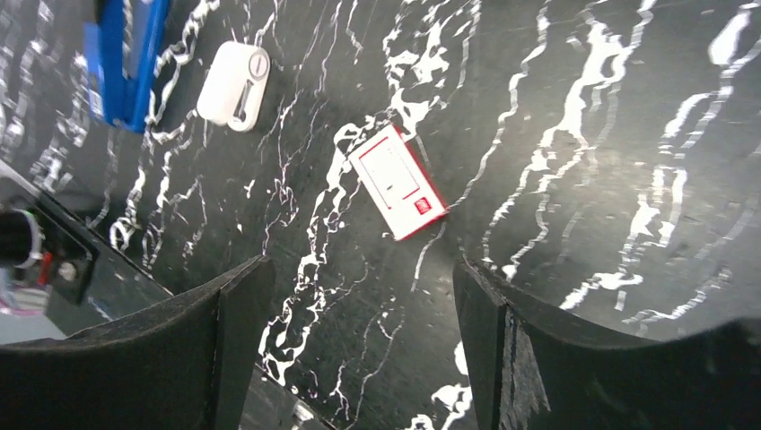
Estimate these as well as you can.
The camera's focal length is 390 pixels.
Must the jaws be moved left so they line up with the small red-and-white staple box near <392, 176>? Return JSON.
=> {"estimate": false}
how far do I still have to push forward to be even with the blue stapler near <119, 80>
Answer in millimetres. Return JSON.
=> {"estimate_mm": 234}
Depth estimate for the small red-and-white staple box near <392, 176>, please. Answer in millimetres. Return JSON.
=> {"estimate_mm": 259}
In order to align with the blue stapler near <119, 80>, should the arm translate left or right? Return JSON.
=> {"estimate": "left"}
